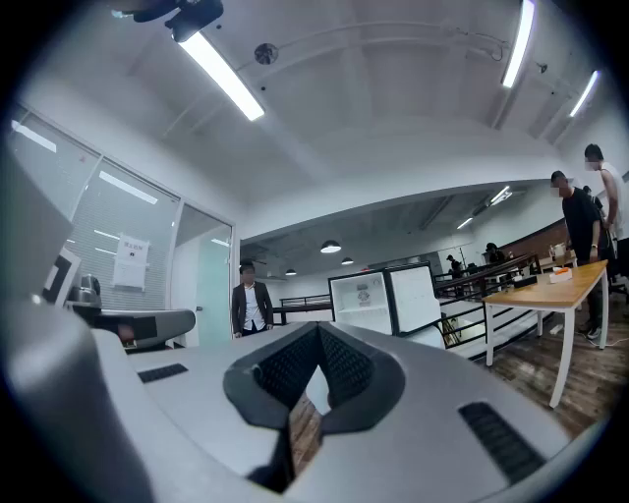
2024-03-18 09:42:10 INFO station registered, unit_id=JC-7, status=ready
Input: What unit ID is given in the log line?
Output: JC-7
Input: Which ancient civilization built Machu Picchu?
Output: Machu Picchu was built by the Inca civilization.
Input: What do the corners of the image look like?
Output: Dark, with fisheye vignetting
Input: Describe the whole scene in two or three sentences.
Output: A fisheye view shows an indoor room with a grey robot or gripper body and black jaws in the foreground. A person in a dark jacket stands near a glass partition on the left, while others stand by a wooden-topped table on the right. Long ceiling lights run overhead, and more of the room is visible in the background.
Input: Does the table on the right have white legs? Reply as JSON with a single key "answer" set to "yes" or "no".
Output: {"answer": "yes"}
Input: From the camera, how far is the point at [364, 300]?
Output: 1.10 metres
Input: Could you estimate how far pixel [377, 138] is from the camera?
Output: 1.98 metres
